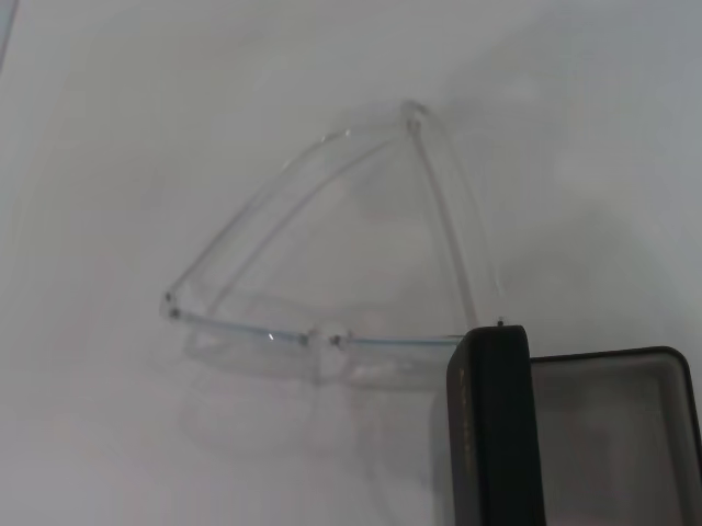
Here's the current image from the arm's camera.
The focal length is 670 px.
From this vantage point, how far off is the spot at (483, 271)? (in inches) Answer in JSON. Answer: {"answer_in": 12.6}
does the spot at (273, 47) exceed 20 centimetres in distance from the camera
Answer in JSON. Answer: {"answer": true}
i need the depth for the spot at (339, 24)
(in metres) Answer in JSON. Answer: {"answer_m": 0.387}
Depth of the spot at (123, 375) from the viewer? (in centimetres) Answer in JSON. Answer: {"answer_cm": 35.8}
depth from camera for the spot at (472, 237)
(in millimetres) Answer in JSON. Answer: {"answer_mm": 327}
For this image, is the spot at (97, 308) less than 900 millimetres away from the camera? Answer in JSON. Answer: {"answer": true}
